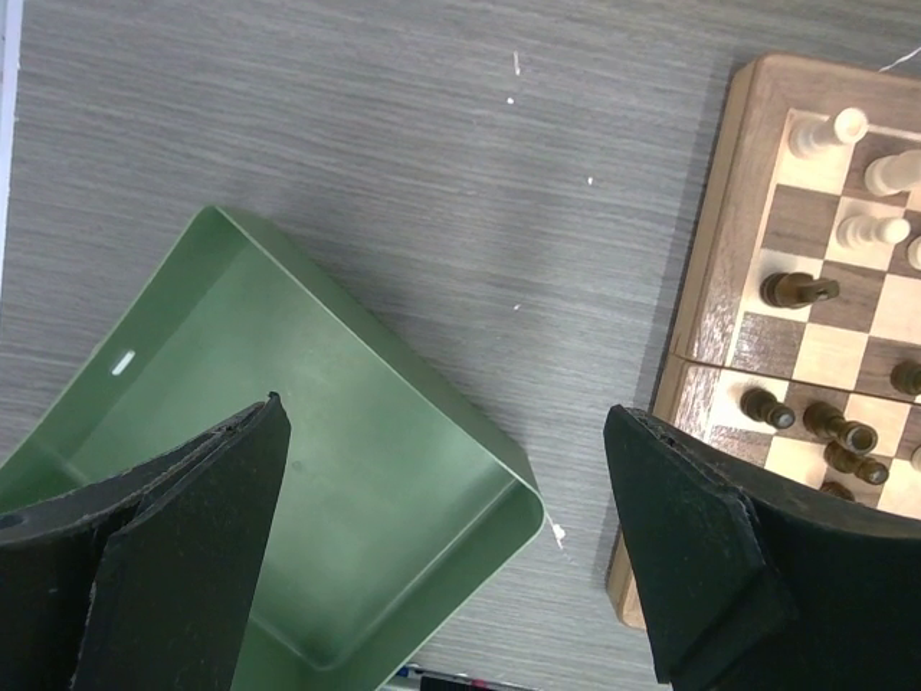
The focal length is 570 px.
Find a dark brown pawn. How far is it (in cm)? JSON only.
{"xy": [795, 291], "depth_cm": 23.5}
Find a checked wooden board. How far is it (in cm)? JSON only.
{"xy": [774, 205], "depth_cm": 25.7}
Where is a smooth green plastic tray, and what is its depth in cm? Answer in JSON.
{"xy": [407, 500], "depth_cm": 30.7}
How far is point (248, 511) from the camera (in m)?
0.121
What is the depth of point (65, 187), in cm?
28.5
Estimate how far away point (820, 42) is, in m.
0.270
